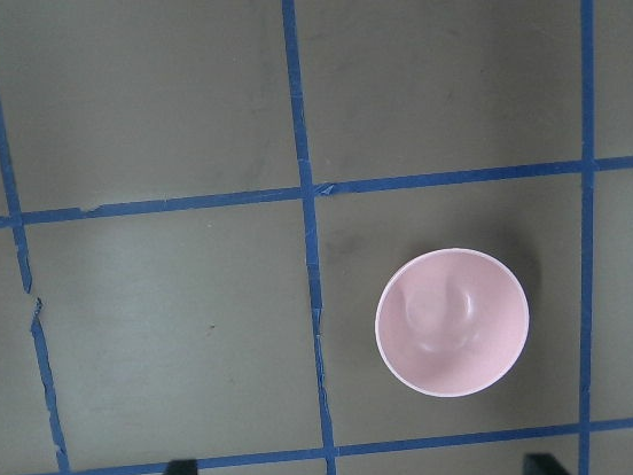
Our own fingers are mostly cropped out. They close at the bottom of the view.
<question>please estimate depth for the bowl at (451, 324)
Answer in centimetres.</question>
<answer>about 46.5 centimeters</answer>
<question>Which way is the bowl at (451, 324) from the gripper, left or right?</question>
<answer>right</answer>
